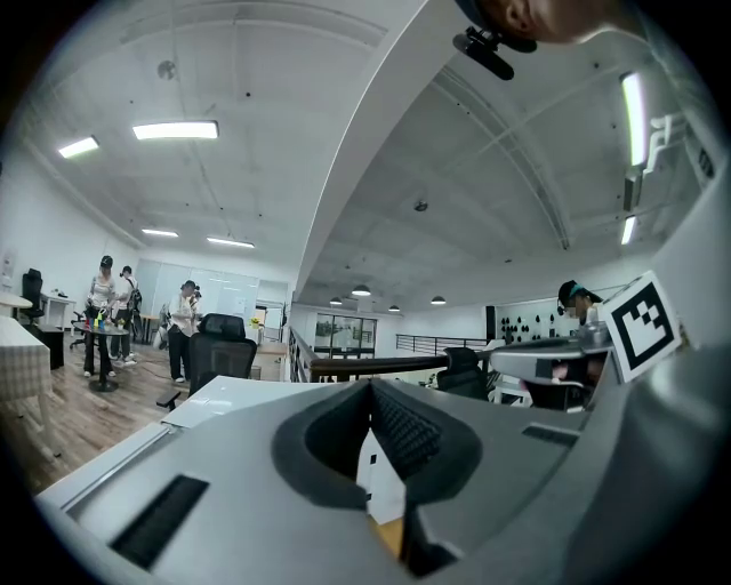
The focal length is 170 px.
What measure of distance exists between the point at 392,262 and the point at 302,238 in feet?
9.355

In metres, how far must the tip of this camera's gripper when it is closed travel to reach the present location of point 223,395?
0.371

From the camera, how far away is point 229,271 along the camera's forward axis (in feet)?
14.203

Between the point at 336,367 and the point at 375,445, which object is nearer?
the point at 375,445

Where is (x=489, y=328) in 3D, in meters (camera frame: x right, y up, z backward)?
(4.741, -1.389, -5.683)

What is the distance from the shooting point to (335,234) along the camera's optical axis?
4195 millimetres

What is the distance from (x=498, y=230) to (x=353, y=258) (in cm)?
406.0

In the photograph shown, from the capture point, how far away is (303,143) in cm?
204.0

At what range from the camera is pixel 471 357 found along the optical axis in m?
1.080

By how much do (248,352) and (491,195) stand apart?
411.3 centimetres

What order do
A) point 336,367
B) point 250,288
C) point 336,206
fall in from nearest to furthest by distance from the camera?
point 336,367 → point 336,206 → point 250,288

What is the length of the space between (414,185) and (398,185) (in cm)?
27.3

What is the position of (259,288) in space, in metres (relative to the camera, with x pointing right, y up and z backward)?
(-3.247, 0.113, -4.848)

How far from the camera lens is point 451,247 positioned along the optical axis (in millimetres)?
4319

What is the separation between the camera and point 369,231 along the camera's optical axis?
4.009 metres

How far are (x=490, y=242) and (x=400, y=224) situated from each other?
2526 millimetres

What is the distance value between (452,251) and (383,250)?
2.002 m

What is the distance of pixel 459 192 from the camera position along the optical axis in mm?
2583

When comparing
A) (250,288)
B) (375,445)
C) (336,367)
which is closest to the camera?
(375,445)

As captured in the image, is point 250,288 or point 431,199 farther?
point 250,288

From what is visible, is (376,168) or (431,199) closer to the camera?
(376,168)

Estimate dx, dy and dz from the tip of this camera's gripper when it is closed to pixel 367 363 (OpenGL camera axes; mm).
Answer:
(3, -324, -754)

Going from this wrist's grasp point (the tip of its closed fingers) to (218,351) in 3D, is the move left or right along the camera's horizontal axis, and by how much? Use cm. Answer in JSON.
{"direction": "left", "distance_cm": 107.0}

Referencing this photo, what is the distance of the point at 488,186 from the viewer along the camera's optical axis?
230.9 cm

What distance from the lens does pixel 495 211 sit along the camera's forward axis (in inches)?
111.58

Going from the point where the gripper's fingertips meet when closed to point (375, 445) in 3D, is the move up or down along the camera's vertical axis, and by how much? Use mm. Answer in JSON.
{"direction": "down", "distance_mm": 204}

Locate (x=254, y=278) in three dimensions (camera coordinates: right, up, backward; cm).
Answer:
(-337.2, 42.5, -471.6)
